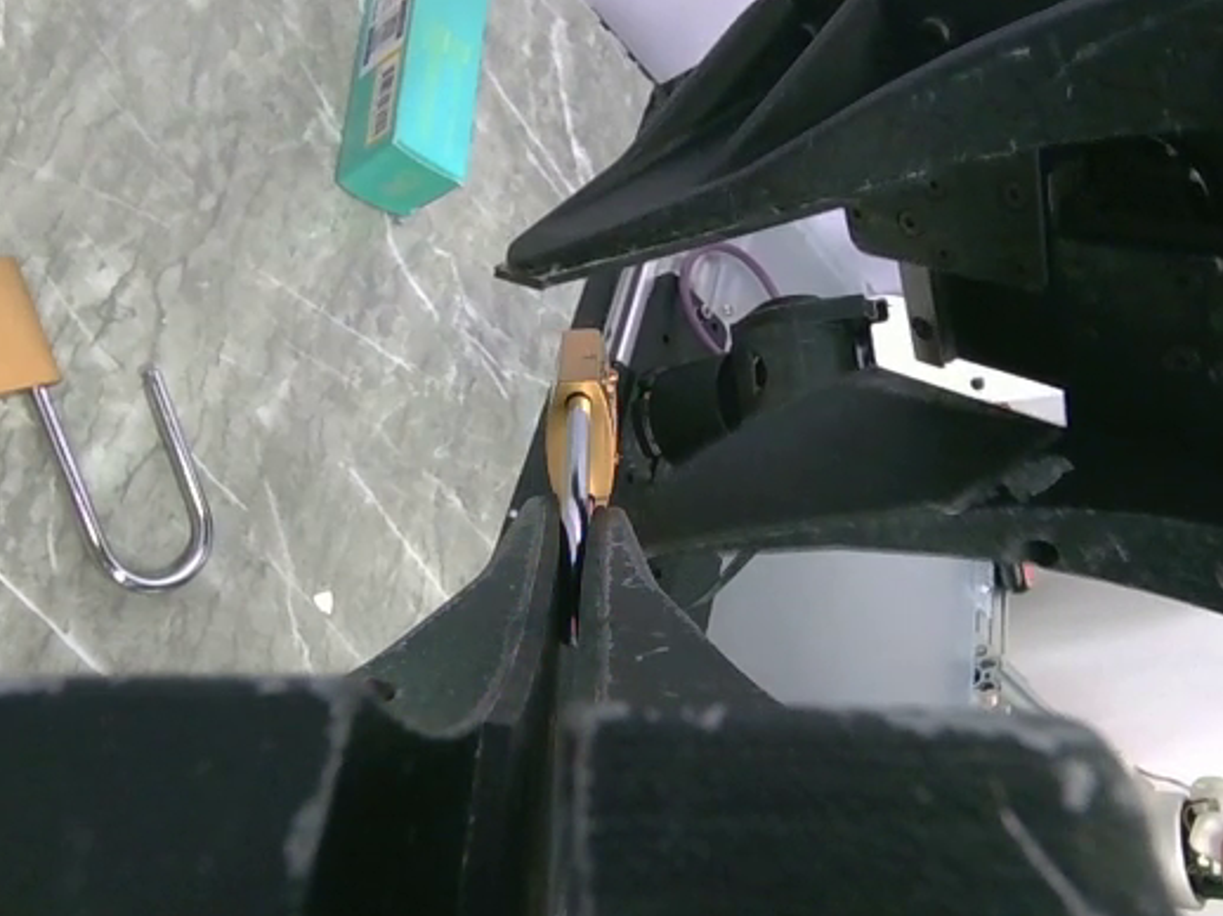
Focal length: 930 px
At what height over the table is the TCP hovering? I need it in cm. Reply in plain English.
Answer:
The tips are 24.7 centimeters up.
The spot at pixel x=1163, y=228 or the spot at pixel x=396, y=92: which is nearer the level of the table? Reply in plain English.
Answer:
The spot at pixel x=396, y=92 is lower.
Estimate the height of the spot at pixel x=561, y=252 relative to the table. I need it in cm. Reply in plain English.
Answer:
It's 25.4 centimeters up.
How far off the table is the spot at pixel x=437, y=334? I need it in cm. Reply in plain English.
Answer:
It's 0.0 centimeters up.
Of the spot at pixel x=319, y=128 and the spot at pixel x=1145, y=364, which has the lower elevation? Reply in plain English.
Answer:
The spot at pixel x=319, y=128 is lower.
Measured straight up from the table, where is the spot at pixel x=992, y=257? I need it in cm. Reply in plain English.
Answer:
Its height is 29.6 centimeters.
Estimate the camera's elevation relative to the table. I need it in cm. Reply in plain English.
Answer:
The camera is at 35.1 centimeters.
